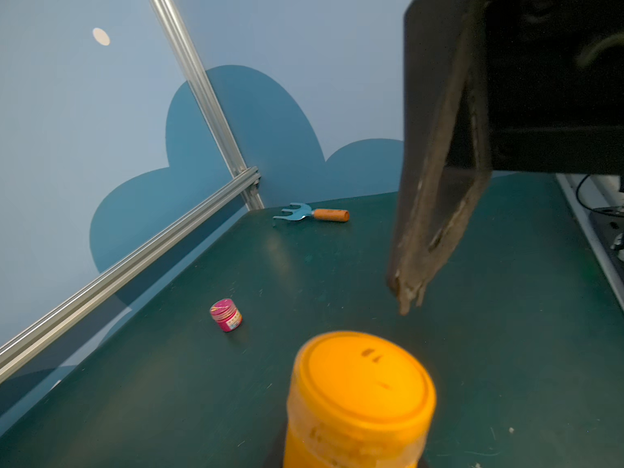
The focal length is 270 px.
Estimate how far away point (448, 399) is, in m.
0.24
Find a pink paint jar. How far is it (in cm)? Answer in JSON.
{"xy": [225, 313], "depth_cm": 37.8}
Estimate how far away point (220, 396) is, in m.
0.31
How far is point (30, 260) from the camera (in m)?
0.40
